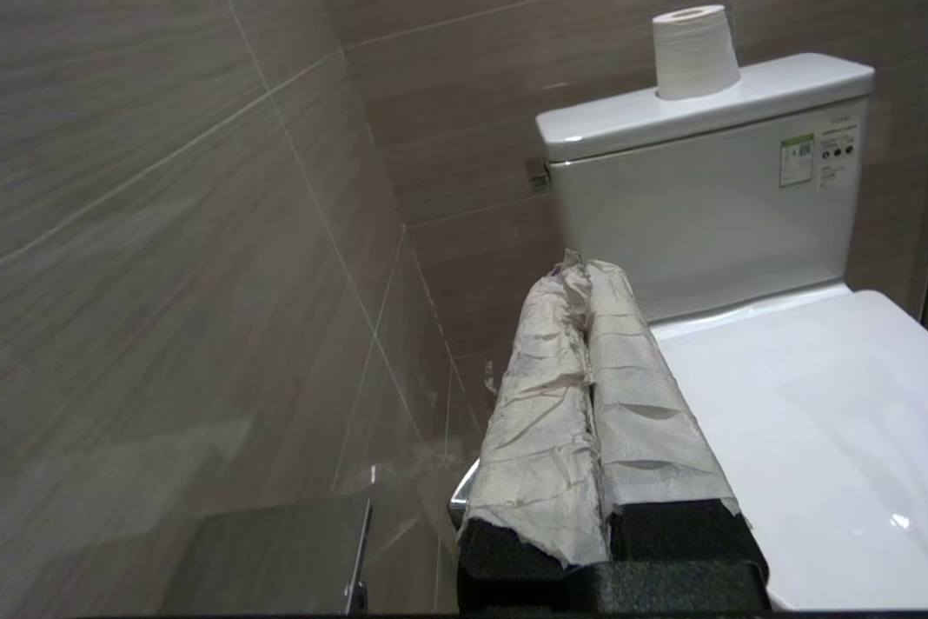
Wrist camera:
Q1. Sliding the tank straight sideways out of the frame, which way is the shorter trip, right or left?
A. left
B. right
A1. B.

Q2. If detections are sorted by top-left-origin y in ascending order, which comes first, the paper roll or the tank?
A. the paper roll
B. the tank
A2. A.

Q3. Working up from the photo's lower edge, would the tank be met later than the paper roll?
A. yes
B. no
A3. B.

